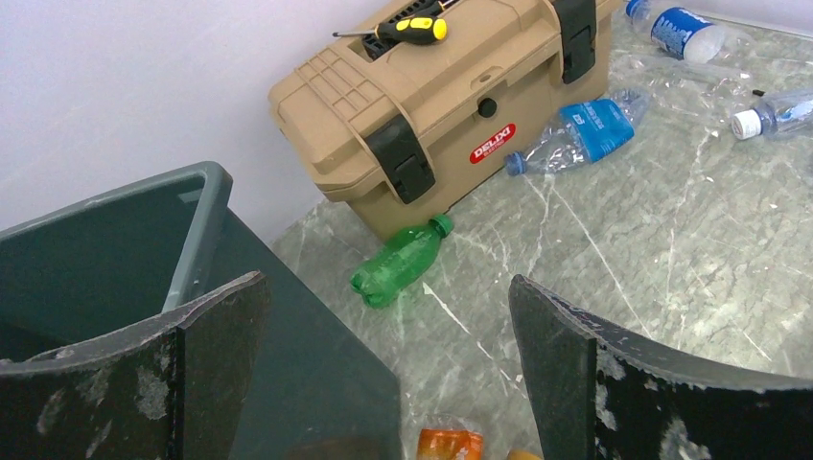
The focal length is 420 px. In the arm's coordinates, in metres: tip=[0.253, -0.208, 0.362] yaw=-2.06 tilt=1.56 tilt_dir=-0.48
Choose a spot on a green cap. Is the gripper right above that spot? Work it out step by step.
Green cap: at (441, 222)
Going straight down, the gripper lands at: (521, 458)
Offset right in the picture: about -0.058 m
Offset up in the picture: about 0.286 m
Picture right, in the arm's axes = (cos(yaw), sin(yaw)) = (cos(-2.06), sin(-2.06)) = (-0.470, -0.883)
Picture up, in the arm's axes = (-sin(yaw), cos(yaw)) = (0.883, -0.470)
Move = offset right * picture right + offset up * picture up = -0.058 * (-0.470, -0.883) + 0.286 * (0.883, -0.470) = (0.280, -0.083) m
Target = tip + move = (0.253, -0.208) + (0.280, -0.083) = (0.533, -0.291) m
Length of the move = sqrt(0.280^2 + (-0.083)^2) = 0.292 m
Lined up (within 0.02 m)? 0.292 >= 0.02, so no
